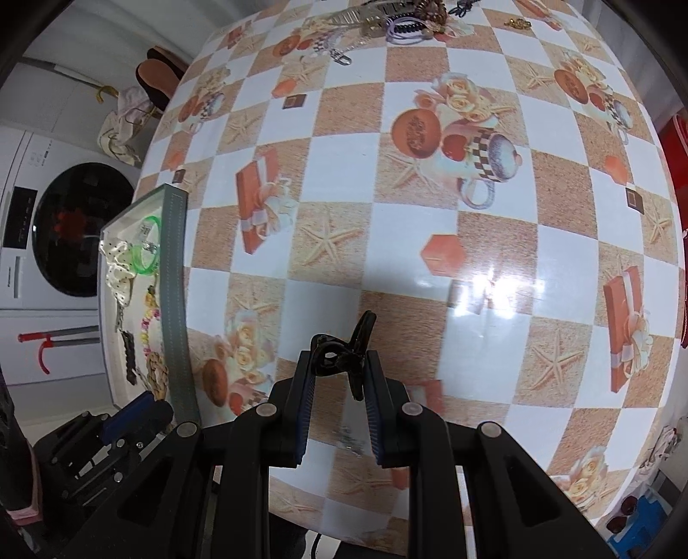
(1) If I'm looking through this camera, how far away is the point at 354,307? [metres]
Solution: about 0.193 m
(2) If I'm looking through this camera, how far away is the point at 526,212? [metres]
Solution: about 0.150 m
(3) If I'm looking through this camera, how far away is the point at 196,405? [metres]
Solution: about 0.250 m
(4) If I'm looking through this camera, how far away is the point at 162,234? [metres]
Solution: about 0.230 m
(5) If I'm looking through this camera, how far away is the point at 561,270? [metres]
Solution: about 0.140 m
(6) If I'm looking through this camera, how far away is the point at 420,238? [metres]
Solution: about 0.178 m
(7) What is the depth value of the point at 551,242? [metres]
Solution: about 0.142 m
